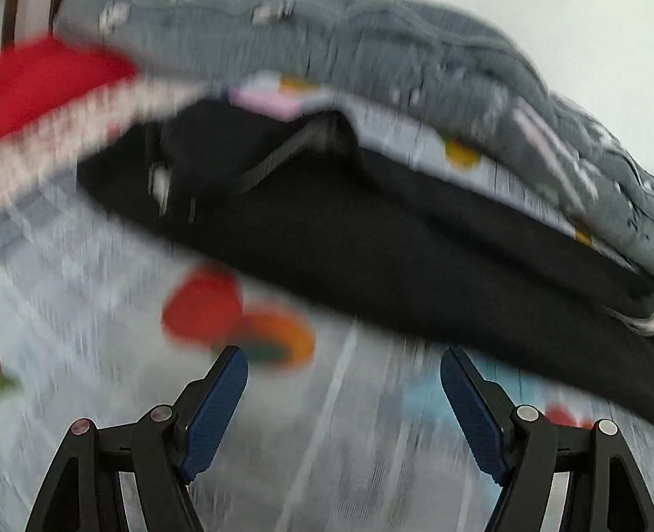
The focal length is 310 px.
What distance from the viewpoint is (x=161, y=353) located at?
0.12 m

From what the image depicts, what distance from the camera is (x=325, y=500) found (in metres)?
0.10

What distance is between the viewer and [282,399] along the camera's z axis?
0.414 feet

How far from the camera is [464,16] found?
32.7 cm

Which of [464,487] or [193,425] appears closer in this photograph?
[193,425]

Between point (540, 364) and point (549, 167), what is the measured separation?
28.9cm

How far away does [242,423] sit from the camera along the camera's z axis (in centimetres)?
11.4

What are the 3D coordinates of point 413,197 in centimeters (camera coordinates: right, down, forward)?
(7.4, -5.9, 25.5)

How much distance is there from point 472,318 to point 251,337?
0.13 metres

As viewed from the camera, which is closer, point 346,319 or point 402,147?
point 346,319

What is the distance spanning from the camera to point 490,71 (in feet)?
1.10

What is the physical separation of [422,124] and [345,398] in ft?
1.22

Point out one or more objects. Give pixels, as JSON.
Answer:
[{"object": "red pillow", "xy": [43, 82]}]

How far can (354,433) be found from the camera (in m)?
0.12

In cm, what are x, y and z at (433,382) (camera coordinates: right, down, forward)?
(5.6, 6.2, 15.0)

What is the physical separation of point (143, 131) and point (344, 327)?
182 mm

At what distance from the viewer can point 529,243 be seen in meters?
0.27

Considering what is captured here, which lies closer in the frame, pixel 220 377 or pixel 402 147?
pixel 220 377
